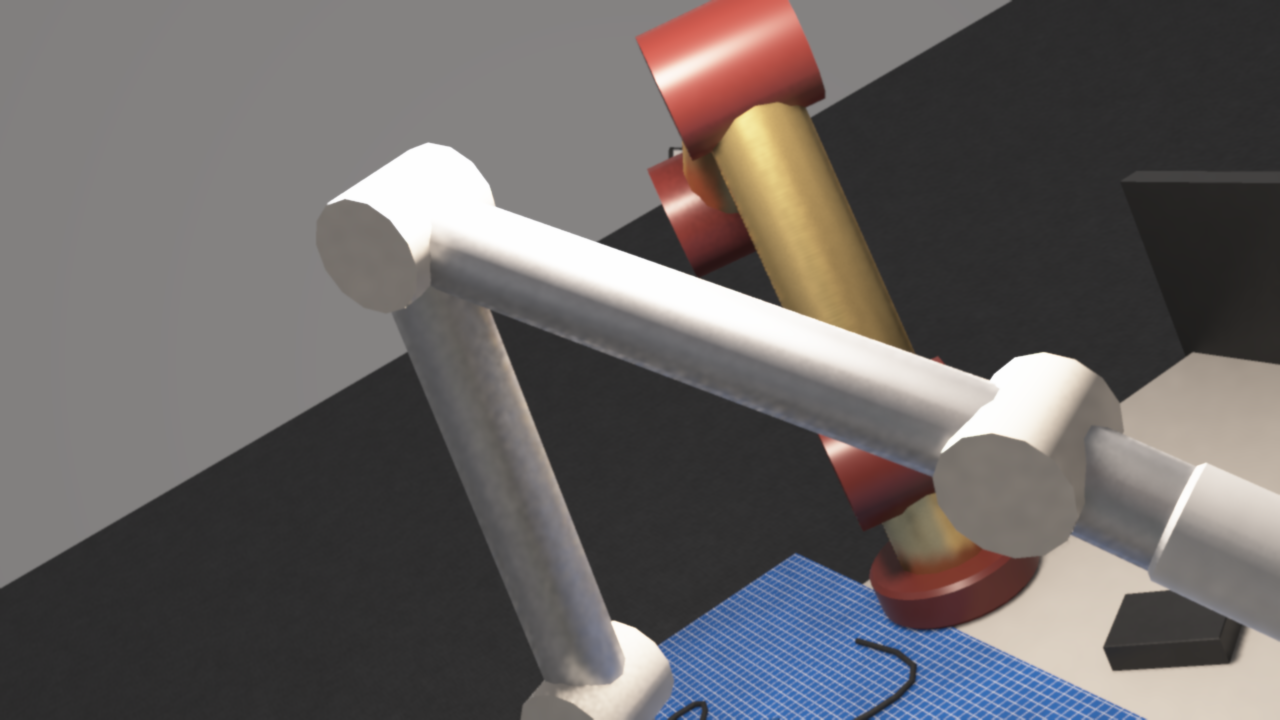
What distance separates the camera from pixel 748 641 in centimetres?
134.5

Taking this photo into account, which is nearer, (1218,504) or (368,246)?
(1218,504)

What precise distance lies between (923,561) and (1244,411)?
1.038 ft

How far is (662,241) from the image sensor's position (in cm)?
534.1

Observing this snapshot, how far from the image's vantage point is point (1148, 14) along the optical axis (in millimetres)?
5211

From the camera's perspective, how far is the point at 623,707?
96.9 centimetres

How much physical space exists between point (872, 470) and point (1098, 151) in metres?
3.191

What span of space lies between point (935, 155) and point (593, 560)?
83.86 inches

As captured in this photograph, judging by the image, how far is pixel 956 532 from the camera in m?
1.225

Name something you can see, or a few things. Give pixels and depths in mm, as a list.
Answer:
- box (1168, 633): 1061 mm

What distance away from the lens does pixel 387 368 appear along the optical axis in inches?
213.99

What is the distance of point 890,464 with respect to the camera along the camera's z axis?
3.914 ft

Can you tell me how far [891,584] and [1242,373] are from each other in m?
0.389

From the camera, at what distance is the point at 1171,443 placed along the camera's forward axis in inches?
52.45

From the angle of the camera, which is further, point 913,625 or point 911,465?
point 913,625

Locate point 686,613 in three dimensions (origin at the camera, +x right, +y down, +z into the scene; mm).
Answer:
(82, 447, 2827)

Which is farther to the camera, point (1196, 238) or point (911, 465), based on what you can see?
point (1196, 238)

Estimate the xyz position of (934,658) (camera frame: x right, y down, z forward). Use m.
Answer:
(0.220, 0.223, 1.197)
